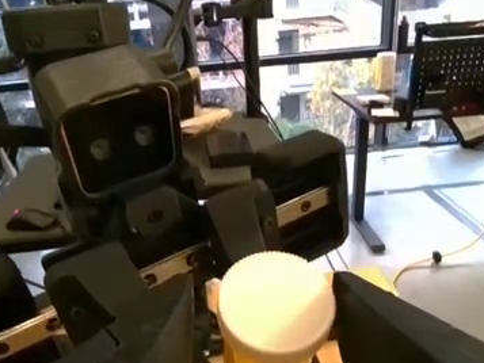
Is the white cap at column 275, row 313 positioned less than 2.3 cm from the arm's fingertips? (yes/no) Yes.
